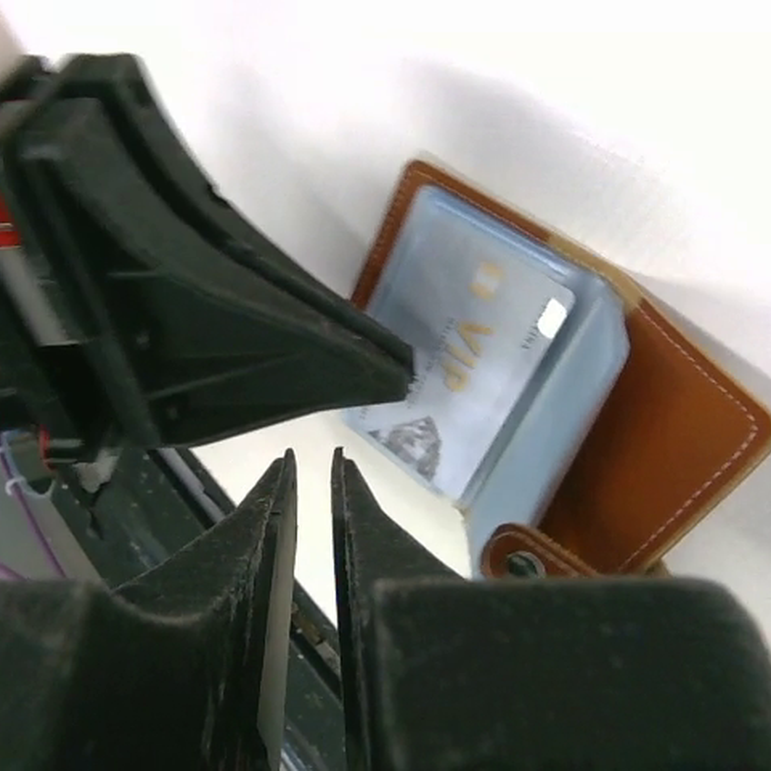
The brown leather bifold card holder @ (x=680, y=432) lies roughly 10.3 centimeters from the fingertips.
